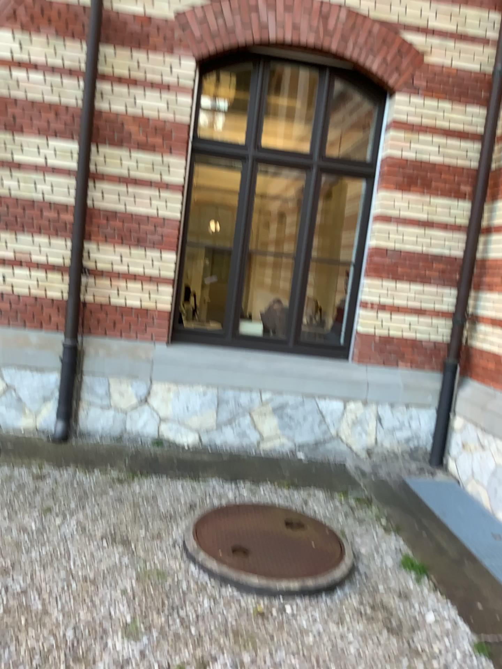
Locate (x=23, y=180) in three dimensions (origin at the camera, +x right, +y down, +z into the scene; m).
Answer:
(-1.84, -1.20, 4.50)

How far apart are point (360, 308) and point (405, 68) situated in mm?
2086

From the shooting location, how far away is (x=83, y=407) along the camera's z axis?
4.62 metres

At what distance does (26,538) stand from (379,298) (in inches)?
132

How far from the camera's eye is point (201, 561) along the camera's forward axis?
290 centimetres

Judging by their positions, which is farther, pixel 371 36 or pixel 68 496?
pixel 371 36

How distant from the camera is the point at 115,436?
15.3ft

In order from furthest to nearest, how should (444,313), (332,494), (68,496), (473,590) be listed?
(444,313) → (332,494) → (68,496) → (473,590)

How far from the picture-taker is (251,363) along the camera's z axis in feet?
15.7

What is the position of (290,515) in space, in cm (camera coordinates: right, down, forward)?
(25, 117, 344)

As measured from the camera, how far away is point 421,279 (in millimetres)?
4906

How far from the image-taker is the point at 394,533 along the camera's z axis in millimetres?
3584

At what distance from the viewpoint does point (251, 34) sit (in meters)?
4.52

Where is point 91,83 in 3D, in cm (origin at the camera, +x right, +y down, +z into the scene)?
(-126, -194, 440)

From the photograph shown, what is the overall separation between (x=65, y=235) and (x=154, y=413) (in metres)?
1.65

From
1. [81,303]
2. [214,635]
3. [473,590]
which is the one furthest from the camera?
[81,303]

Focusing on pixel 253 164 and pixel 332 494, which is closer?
pixel 332 494

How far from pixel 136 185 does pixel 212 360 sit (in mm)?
1594

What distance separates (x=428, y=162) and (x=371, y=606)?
364cm

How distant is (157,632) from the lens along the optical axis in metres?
2.37

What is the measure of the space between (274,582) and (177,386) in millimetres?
2207

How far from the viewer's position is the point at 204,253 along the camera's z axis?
4.97 m
